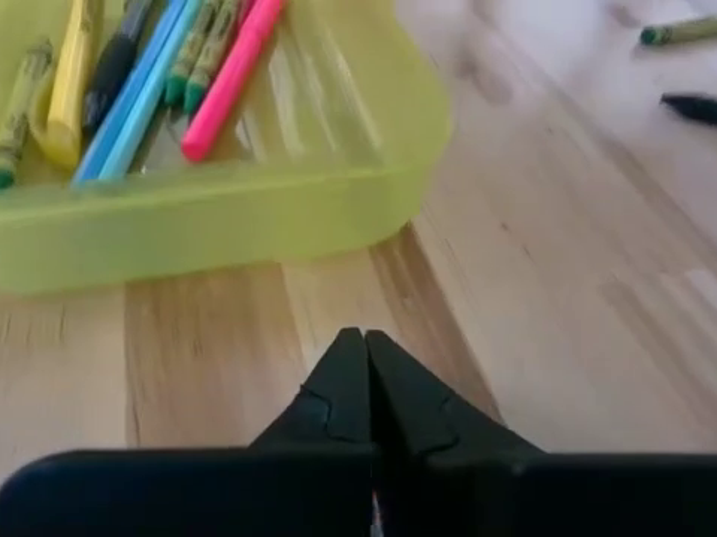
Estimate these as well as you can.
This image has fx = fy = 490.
- How far from the camera would you say point 241,366 is (millimeters)? Digits only.
= 122
- depth from camera for point 404,272
In millimeters, please. Digits only.
= 147
- Which sits closer to the camera, point 436,61 or point 280,214, in this frame?
= point 280,214
